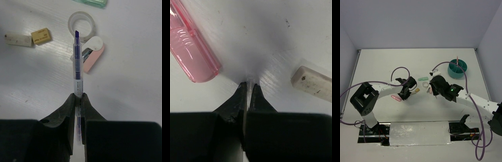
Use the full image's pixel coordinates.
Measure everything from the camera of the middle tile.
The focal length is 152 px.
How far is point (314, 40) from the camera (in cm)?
12.8
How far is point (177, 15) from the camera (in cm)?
10.5
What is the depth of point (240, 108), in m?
0.09
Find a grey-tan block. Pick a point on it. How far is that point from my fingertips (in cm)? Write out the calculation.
Where the fingertips would meet: at (250, 87), depth ≈ 14.9 cm
Grey-tan block: at (319, 84), depth ≈ 14.0 cm
Ahead = object depth - fingertip depth = 14.0 - 14.9 = -0.9 cm
Right of the fingertips ≈ 6.4 cm
Down from the fingertips ≈ -0.3 cm
Straight-line distance = √(ahead² + right² + down²) = √((-0.9)² + 6.4² + (-0.3)²) = 6.5 cm
